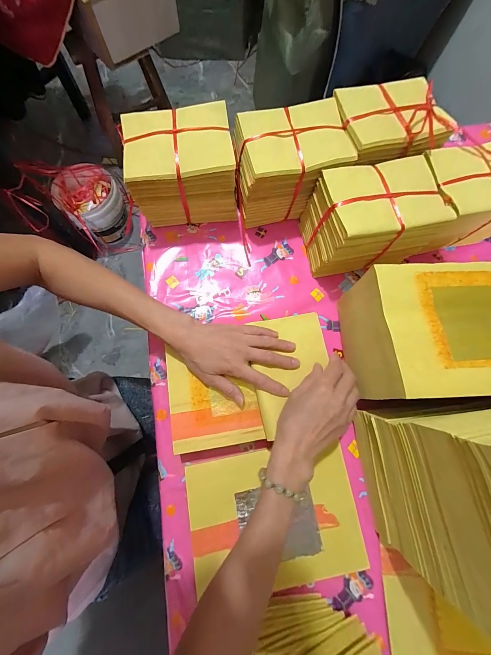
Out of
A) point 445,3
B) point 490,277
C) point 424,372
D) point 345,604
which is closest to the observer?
point 424,372

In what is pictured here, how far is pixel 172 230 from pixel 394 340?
0.404 metres

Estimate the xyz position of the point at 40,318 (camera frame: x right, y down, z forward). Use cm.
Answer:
(-70.9, -4.5, 92.0)

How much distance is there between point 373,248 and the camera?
40.6cm

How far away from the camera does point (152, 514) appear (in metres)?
0.555

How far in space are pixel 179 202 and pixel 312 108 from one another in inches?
10.03

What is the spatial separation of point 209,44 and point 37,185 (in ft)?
4.673

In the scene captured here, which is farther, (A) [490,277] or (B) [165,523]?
(B) [165,523]

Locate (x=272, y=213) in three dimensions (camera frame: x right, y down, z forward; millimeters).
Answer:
(49, -212, 472)

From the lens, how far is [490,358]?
316 mm

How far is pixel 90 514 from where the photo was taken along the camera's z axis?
13.34 inches

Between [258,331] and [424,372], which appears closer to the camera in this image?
[424,372]

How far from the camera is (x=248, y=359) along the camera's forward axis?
0.386 m

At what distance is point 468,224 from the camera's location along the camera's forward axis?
1.320 feet

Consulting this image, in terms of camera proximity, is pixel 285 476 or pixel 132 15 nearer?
pixel 285 476

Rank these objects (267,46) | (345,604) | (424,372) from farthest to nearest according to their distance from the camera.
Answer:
(267,46) > (345,604) > (424,372)

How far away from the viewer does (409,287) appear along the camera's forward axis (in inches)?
13.14

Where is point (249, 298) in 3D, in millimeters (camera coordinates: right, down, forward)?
(6, -59, 479)

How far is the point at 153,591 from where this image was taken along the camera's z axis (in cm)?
83.0

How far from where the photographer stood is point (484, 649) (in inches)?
15.91

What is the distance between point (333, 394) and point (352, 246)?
0.696 feet

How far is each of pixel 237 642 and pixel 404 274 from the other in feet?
1.307

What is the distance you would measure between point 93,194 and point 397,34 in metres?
1.227
